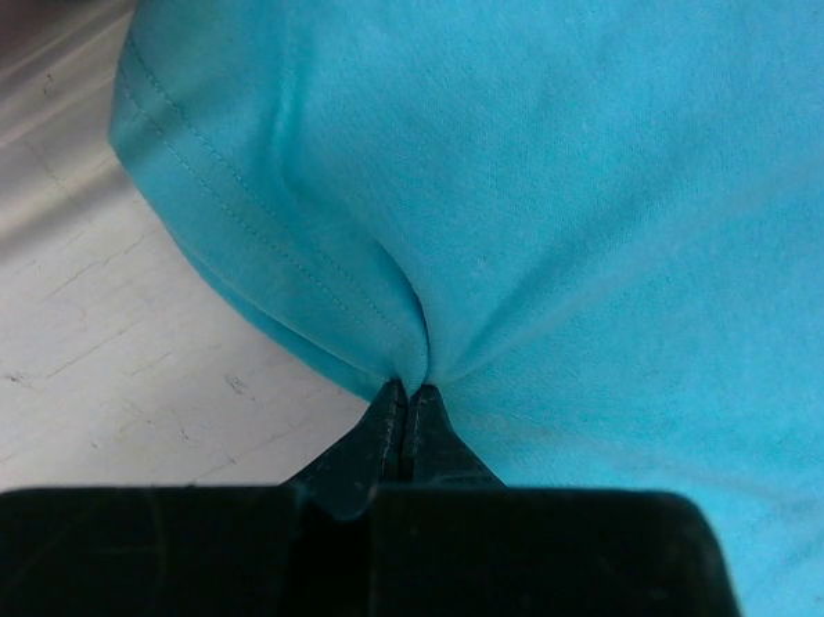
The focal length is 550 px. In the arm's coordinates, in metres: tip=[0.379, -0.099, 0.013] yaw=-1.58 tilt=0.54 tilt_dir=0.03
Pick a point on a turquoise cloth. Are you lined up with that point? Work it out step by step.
Turquoise cloth: pixel (592, 217)
Going straight down, the gripper lands at: (413, 396)
Offset right in the image: about 0.044 m
Offset up in the image: about 0.049 m
Image right, in the arm's axes = (cos(yaw), sin(yaw)) = (cos(-1.58), sin(-1.58)) = (-0.009, -1.000)
Image up, in the arm's axes = (-sin(yaw), cos(yaw)) = (1.000, -0.009)
Move = offset right * image right + offset up * image up = 0.044 * (-0.009, -1.000) + 0.049 * (1.000, -0.009) = (0.049, -0.044) m
Target = tip + move = (0.379, -0.099) + (0.049, -0.044) = (0.428, -0.143) m
Distance to move = sqrt(0.049^2 + (-0.044)^2) = 0.066 m
Lined up (within 0.02 m)? 0.066 >= 0.02, so no
